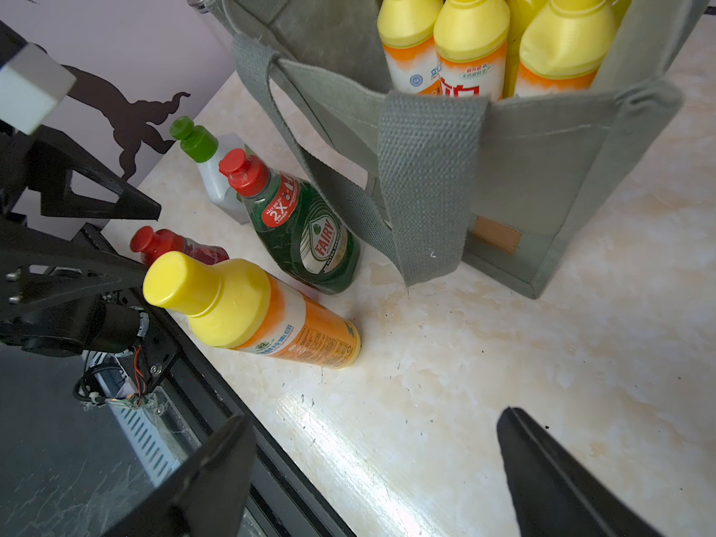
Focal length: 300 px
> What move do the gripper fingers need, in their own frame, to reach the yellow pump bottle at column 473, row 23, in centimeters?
6.4 centimetres to the right, 13.0 centimetres up, 18.8 centimetres forward
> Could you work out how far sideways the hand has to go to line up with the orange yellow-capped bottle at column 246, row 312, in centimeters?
8.0 centimetres to the left
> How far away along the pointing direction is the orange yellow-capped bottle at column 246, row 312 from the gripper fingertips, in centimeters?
8.5 centimetres
